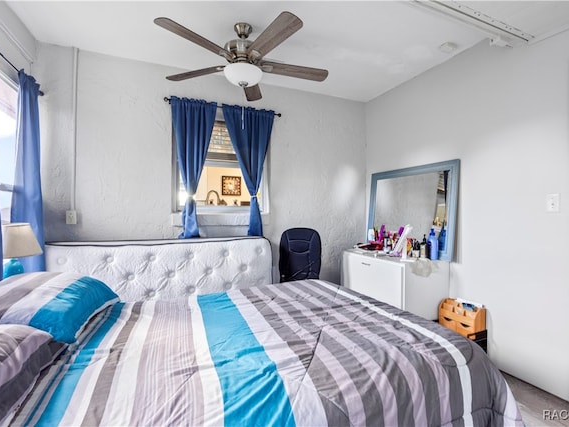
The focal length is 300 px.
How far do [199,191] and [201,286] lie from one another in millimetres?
988

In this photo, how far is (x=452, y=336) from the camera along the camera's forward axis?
117 cm

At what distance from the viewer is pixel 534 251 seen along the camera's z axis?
2000 millimetres

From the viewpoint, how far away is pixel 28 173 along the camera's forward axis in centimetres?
215

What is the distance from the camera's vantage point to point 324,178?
11.2 ft

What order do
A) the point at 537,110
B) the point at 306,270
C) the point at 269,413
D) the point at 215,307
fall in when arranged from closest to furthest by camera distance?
the point at 269,413 → the point at 215,307 → the point at 537,110 → the point at 306,270

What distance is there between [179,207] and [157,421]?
229cm

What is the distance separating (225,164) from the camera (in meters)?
3.10

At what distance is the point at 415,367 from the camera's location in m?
0.98

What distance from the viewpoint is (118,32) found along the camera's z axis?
2.29 meters

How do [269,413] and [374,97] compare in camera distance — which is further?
[374,97]

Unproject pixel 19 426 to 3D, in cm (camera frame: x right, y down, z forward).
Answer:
(-62, 50, 73)

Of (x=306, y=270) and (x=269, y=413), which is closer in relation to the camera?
(x=269, y=413)

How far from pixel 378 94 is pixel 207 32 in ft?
6.61

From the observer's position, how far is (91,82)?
2.56 m

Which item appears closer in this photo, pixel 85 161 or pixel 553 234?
pixel 553 234

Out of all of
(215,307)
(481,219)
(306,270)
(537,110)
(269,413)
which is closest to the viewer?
(269,413)

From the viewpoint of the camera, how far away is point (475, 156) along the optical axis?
2396 millimetres

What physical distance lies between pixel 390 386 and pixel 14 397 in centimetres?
103

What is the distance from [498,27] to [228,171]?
2461 mm

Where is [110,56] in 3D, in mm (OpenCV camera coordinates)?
(-1480, -1341, 2620)

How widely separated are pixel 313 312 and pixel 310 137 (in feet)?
7.50

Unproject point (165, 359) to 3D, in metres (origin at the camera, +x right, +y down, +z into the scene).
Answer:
(-0.41, 0.50, 1.05)
